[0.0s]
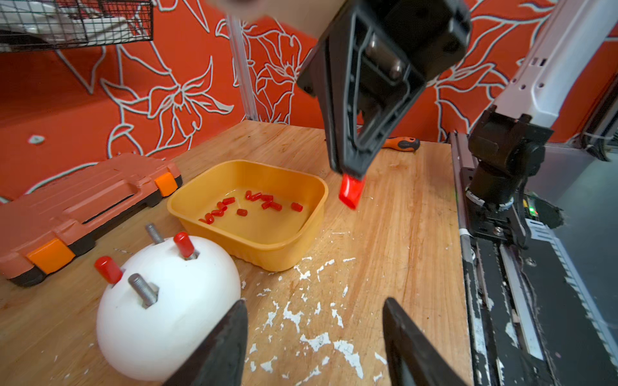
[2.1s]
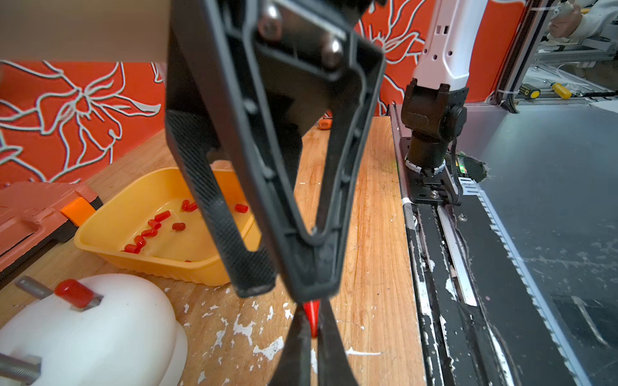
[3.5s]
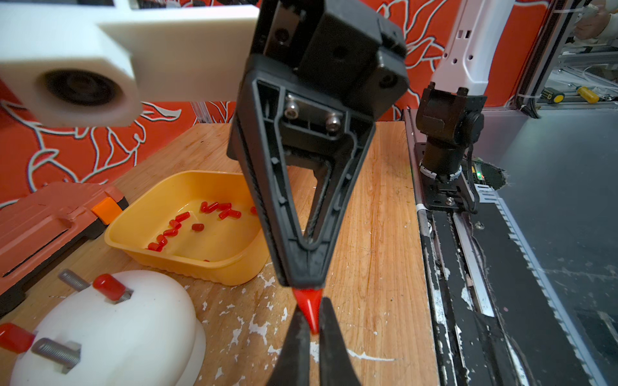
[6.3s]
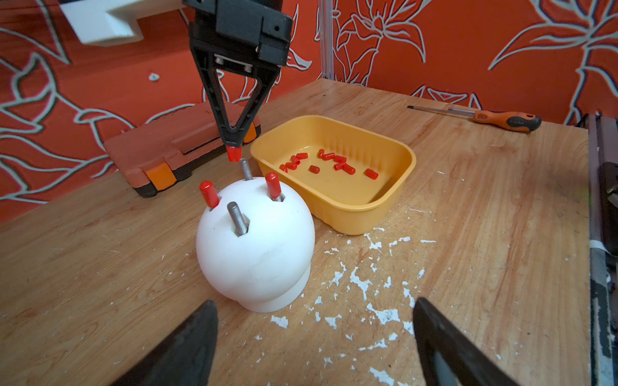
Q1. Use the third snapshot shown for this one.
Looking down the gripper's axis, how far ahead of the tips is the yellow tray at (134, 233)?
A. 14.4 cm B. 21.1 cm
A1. B.

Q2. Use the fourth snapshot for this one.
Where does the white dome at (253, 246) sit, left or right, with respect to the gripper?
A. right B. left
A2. B.

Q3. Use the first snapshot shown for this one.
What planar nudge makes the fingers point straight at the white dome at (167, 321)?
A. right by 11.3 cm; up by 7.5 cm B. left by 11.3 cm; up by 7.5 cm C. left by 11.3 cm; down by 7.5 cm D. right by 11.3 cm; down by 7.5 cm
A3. C.

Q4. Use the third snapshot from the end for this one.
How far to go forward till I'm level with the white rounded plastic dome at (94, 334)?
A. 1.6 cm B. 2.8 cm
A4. B.

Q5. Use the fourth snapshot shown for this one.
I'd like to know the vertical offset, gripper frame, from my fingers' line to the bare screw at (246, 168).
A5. up by 0.9 cm

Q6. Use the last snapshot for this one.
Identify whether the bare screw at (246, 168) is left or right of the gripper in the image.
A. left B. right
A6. A.

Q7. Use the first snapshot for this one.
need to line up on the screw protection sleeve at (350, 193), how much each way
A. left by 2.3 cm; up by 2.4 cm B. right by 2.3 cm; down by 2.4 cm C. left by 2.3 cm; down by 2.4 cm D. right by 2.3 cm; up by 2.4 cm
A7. D.

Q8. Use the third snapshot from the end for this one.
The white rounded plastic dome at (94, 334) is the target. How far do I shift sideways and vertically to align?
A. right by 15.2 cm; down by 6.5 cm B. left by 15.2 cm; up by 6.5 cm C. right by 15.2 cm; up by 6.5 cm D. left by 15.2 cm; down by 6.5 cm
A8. D.

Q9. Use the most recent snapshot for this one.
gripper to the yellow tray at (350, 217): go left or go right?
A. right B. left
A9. A.

